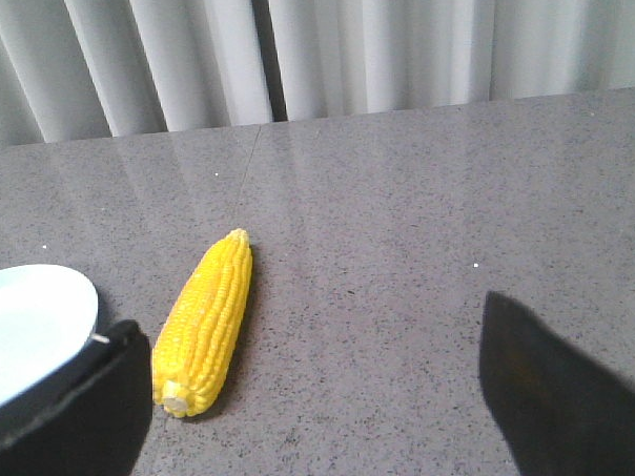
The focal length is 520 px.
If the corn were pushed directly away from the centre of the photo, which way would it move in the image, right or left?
left
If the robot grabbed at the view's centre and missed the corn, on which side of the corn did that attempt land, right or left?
right
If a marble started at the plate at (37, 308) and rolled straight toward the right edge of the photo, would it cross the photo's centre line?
yes
